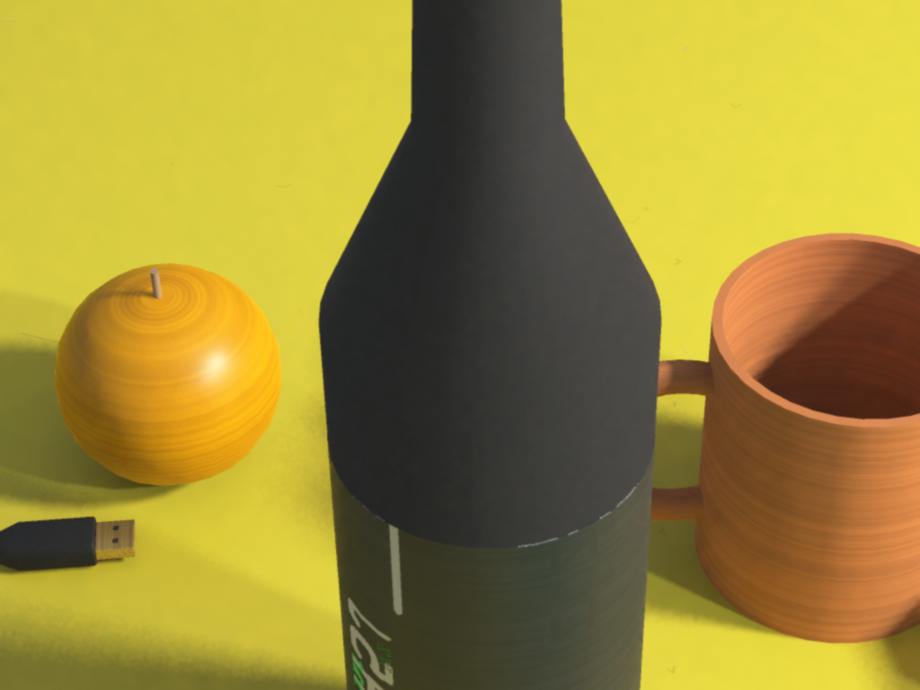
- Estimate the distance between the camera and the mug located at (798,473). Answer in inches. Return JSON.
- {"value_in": 25}
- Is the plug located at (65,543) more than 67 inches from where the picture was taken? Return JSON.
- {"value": false}
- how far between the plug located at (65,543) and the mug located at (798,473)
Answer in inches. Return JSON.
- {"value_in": 9}
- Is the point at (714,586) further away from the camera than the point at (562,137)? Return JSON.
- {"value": true}
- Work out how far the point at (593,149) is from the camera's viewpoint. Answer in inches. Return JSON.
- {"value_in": 33}
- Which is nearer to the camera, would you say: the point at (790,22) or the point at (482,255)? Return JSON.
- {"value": "point at (482,255)"}
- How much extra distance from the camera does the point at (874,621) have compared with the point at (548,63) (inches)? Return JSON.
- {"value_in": 9}
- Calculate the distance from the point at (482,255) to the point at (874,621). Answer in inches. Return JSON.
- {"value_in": 10}
